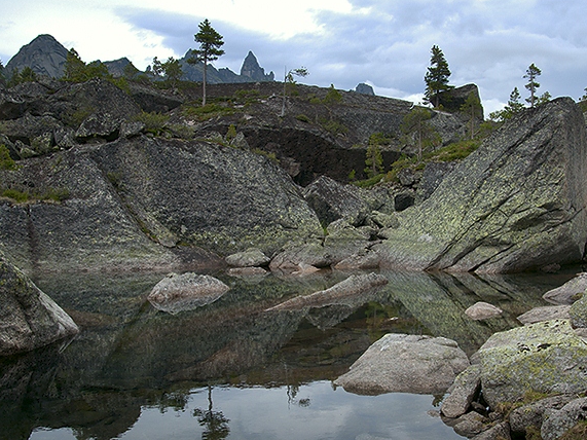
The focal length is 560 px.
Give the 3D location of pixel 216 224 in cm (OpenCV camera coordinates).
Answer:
(-583, 36, 4302)

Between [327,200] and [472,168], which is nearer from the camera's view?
[472,168]

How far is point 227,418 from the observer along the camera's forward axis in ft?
30.1

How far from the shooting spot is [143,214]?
41410 mm

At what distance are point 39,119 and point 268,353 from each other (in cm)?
4636

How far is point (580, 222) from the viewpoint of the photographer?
3055 centimetres

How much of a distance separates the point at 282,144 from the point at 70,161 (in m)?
35.4

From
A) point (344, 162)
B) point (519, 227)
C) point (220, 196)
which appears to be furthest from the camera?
point (344, 162)

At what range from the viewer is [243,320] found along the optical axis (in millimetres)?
18414

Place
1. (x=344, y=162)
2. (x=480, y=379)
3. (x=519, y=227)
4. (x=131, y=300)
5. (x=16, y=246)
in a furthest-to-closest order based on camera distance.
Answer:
(x=344, y=162)
(x=16, y=246)
(x=519, y=227)
(x=131, y=300)
(x=480, y=379)

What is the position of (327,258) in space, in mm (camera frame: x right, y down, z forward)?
(2212, 2509, 36397)

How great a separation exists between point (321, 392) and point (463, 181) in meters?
26.2

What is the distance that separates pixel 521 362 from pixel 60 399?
8340mm

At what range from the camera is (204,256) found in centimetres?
4119

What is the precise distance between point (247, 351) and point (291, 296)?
9.34 metres

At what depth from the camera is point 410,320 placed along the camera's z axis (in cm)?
1738

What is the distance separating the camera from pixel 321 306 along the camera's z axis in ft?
68.5

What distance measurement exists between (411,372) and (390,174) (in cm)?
5509

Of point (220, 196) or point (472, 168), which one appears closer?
point (472, 168)

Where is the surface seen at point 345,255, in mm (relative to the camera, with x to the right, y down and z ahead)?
(3483, 2355, 37086)

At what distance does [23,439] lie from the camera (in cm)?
868

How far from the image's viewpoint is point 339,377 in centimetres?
1132

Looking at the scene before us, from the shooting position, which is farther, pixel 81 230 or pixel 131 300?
pixel 81 230
